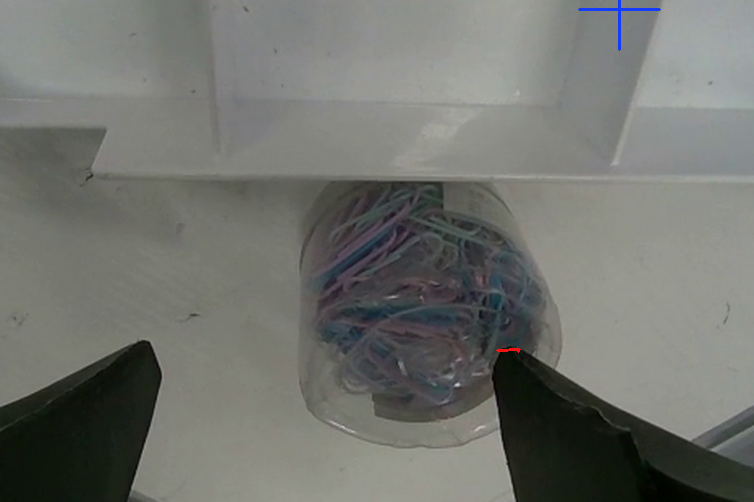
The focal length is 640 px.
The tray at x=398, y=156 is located 0.050 m from the end effector's fingertips.
